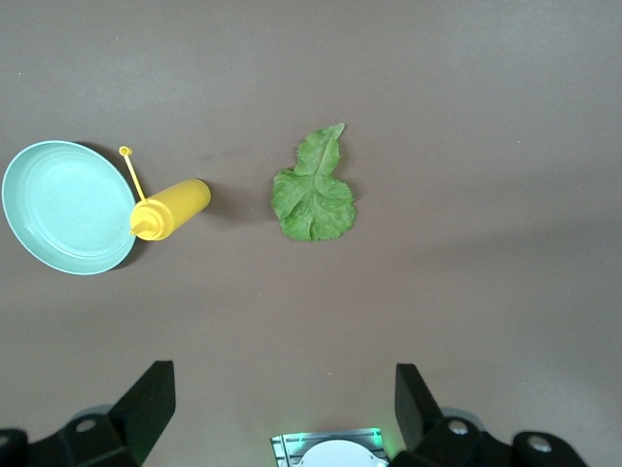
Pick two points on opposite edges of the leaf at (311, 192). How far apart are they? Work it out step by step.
Actual size ~ 14.1 cm
Opposite edges: (305, 140), (318, 239)
Size in the image = sqrt((318 - 305)**2 + (239 - 140)**2) = 100 px
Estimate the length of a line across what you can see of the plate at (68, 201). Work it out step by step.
Actual size ~ 19.6 cm
Opposite edges: (68, 142), (68, 272)
Size in the image = 272 - 142 = 130 px
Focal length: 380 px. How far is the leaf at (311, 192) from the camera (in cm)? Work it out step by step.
Depth = focal length * actual size / size in the image = 380 * 14.1 / 100 = 53.6 cm
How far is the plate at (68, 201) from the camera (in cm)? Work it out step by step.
Depth = focal length * actual size / size in the image = 380 * 19.6 / 130 = 57.3 cm
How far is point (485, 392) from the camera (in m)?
0.62
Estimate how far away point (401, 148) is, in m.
0.51
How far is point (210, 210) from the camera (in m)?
0.55
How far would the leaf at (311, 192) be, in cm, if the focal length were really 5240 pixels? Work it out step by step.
Depth = focal length * actual size / size in the image = 5240 * 14.1 / 100 = 738.8 cm
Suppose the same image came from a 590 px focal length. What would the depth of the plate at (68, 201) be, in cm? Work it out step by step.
Depth = focal length * actual size / size in the image = 590 * 19.6 / 130 = 89.0 cm
